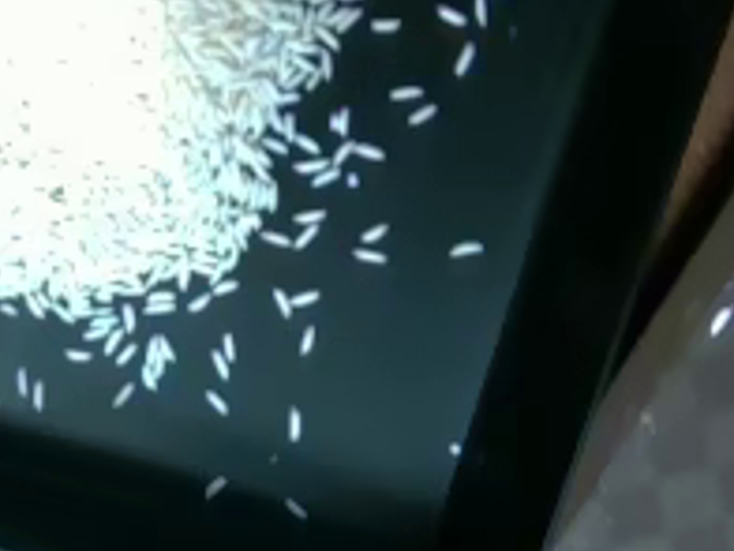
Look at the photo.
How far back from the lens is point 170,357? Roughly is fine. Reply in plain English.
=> Close to 27 centimetres.
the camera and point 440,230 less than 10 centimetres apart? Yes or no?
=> No
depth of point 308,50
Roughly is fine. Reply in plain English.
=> That's 27 centimetres.
